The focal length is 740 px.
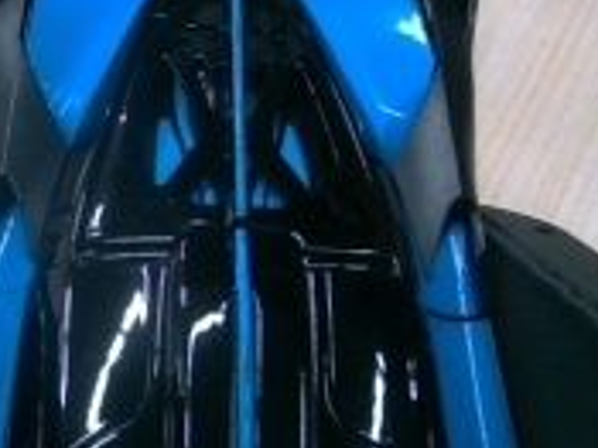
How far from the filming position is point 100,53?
84 mm

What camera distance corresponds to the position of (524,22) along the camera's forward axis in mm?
151

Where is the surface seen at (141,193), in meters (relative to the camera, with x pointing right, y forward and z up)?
(-0.018, 0.081, 0.003)

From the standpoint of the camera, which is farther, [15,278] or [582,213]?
[582,213]

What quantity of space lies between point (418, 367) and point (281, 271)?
0.017m

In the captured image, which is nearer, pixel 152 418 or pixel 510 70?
pixel 152 418

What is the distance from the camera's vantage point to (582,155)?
14.0 cm

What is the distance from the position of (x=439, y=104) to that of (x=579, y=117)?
2.43 inches

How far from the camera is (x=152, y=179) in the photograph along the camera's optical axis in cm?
8.2

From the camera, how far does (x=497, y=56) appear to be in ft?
0.480

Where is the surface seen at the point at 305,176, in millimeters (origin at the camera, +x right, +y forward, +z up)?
(0, 86, 5)

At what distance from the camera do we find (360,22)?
9.1 cm

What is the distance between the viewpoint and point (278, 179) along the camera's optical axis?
8.4cm

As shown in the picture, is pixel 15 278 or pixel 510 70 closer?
pixel 15 278

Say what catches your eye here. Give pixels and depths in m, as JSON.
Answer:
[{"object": "blue-and-black toy car", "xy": [234, 227], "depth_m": 0.080}]

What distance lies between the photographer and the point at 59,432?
0.072m
